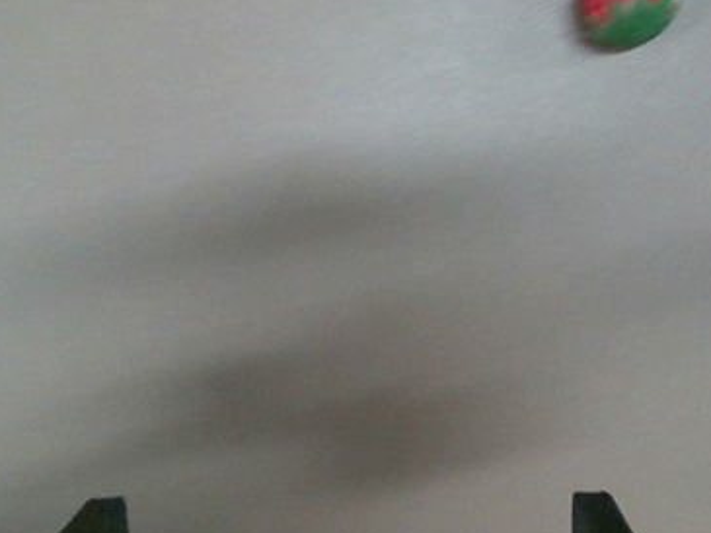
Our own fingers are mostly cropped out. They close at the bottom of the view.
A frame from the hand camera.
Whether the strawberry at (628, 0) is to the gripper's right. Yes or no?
yes

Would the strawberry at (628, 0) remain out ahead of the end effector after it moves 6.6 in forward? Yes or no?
no

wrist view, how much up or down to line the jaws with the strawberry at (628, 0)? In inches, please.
up by 5.1 in

